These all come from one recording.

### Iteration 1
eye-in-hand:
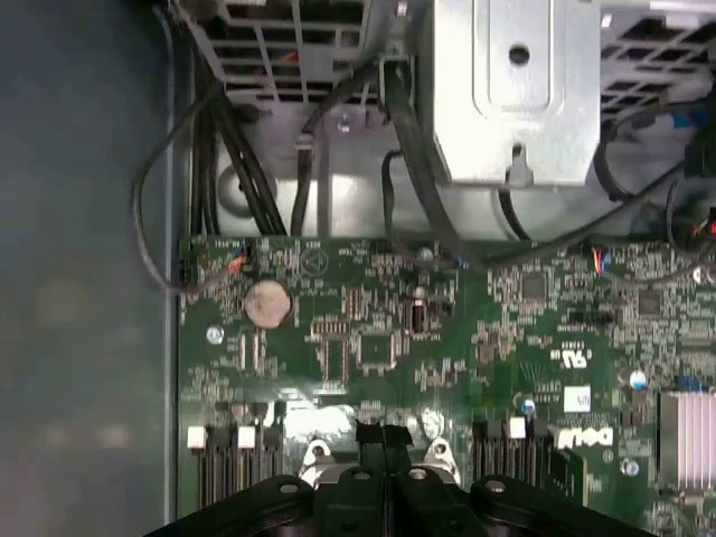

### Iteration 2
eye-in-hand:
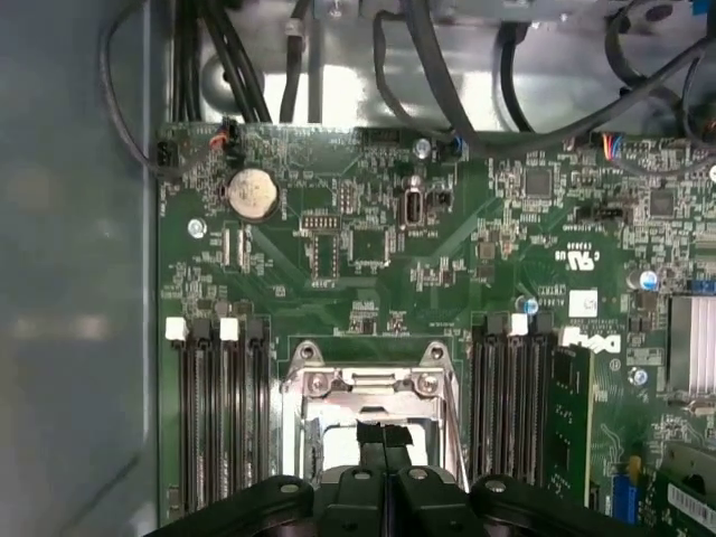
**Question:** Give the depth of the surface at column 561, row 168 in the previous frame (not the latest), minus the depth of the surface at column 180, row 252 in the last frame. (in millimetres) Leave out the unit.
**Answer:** -62

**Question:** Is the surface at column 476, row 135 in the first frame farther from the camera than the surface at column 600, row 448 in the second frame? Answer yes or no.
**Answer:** no

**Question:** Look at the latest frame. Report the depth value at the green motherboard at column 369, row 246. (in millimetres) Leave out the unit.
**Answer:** 192

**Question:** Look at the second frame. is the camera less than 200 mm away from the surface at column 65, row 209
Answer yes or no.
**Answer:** yes

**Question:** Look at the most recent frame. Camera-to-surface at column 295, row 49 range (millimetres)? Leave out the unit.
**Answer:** 202

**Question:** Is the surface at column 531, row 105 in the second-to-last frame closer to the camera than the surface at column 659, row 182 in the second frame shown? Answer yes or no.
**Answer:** yes

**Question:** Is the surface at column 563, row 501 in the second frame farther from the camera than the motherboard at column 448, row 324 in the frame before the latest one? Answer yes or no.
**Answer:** no

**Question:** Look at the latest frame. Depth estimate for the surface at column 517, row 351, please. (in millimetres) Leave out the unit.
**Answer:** 192

